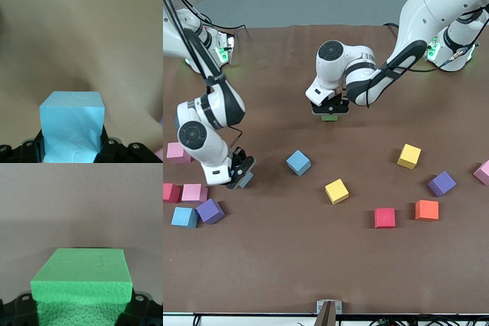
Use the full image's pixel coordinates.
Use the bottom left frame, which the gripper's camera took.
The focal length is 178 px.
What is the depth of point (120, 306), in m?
0.103
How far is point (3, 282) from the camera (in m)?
0.185
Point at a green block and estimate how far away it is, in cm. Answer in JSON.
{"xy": [81, 285], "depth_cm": 10.1}
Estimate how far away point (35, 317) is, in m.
0.088
